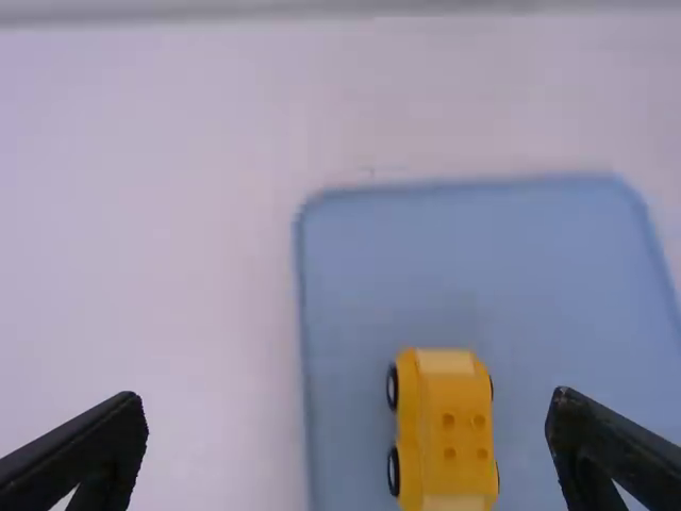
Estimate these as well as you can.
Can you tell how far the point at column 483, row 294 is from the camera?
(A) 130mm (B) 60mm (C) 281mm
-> C
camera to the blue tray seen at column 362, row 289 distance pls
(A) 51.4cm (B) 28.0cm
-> B
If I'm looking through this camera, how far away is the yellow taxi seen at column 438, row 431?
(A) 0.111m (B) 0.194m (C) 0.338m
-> B
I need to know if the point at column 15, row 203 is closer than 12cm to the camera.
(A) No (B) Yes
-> A
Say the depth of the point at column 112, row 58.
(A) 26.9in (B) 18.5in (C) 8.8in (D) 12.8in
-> D
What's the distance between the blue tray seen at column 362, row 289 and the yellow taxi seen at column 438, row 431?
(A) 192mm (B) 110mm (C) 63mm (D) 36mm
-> B
